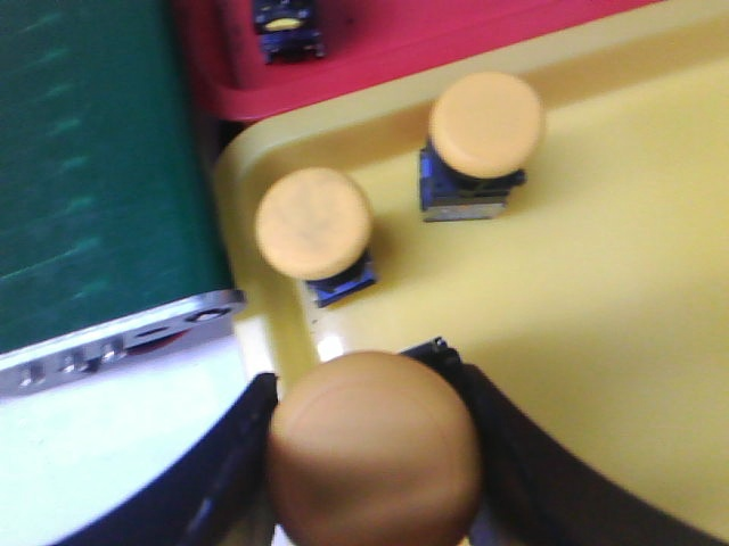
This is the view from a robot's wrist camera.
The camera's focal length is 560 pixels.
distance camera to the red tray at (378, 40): 28.7 cm
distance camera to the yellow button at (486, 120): 19.1 cm
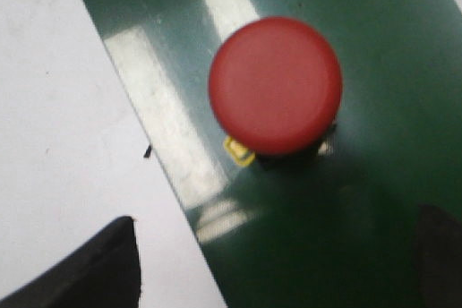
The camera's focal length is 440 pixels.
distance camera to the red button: 8.2 cm
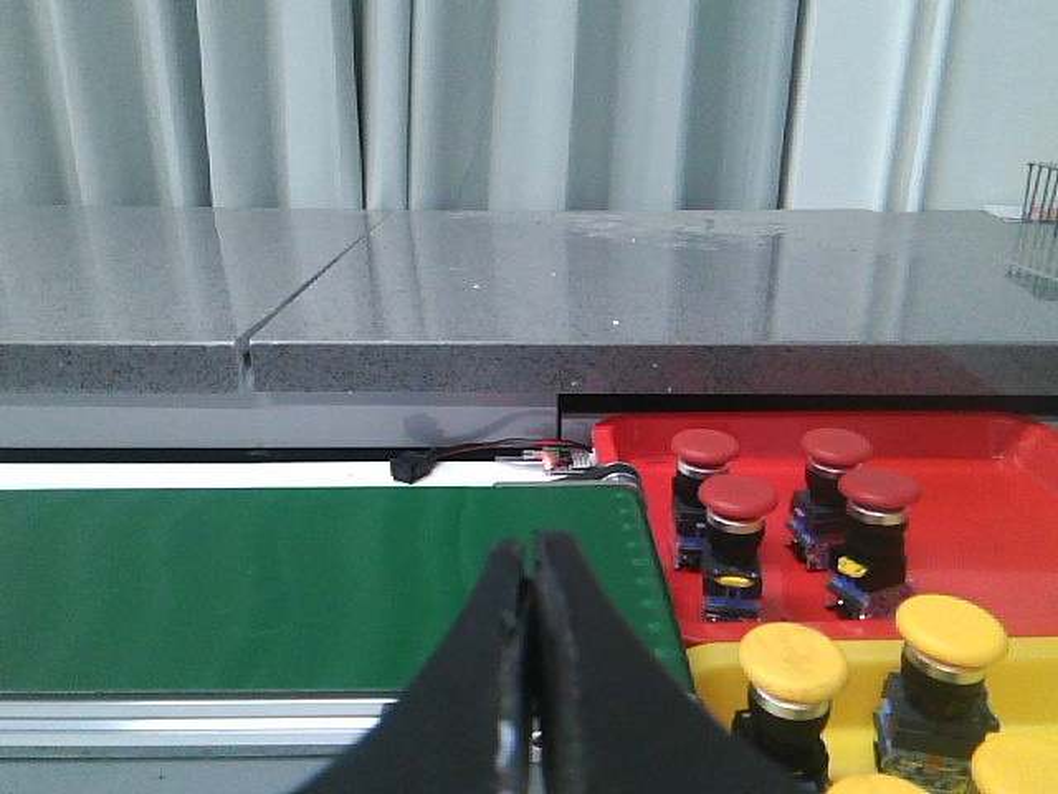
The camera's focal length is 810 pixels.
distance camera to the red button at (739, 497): 39.9 cm
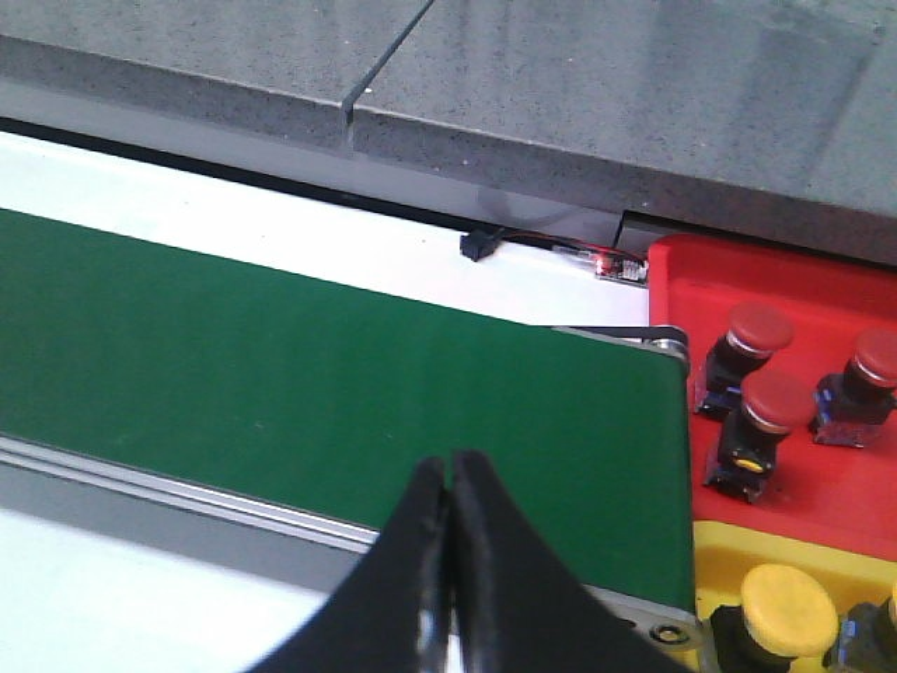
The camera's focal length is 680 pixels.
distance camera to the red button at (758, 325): 40.6 cm
